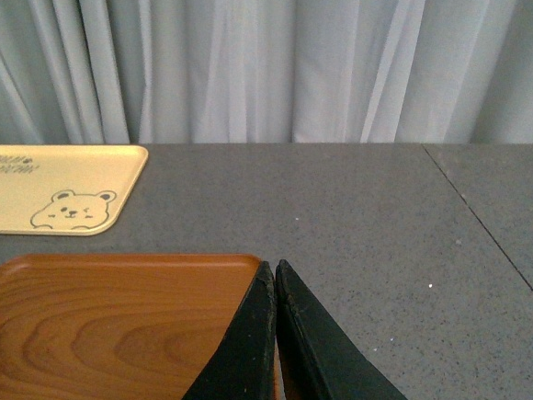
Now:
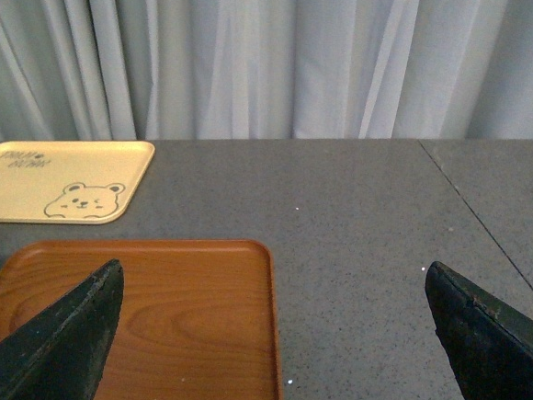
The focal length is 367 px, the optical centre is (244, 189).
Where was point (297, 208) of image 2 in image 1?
[296, 218]
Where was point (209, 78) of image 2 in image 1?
[205, 80]
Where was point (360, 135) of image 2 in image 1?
[362, 139]
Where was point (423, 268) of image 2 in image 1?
[430, 285]
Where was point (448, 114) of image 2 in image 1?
[453, 118]
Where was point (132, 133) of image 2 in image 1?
[125, 136]
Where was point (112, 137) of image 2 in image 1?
[104, 140]
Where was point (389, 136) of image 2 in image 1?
[392, 140]
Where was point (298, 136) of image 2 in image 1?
[297, 140]
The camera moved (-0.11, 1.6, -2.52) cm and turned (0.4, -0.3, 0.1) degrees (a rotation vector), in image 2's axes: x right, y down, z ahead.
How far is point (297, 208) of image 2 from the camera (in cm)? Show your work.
Same point in image 1: (296, 218)
Lens distortion: small
Without the rotation = (296, 218) rotated by (-0.4, 0.3, -0.1) degrees = (298, 221)
Parallax in y = 221 - 208 = 13 px
Pixels from centre = 221 - 189 = 32 px
Depth = (focal length * move down - pixels from centre * move ahead) / parallax = (367 * 1.6 - 32 * (-2.52)) / 13 = (587.2 - (-80.64)) / 13 = 667.84 / 13 = 51.4 cm
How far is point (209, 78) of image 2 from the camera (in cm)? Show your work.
Same point in image 1: (205, 80)
Lens distortion: small
Without the rotation = (205, 80) rotated by (-0.4, 0.3, -0.1) degrees = (207, 83)
Parallax in y = 83 - 78 = 5 px, too small to triangulate
Depth ≈ 62.1 cm
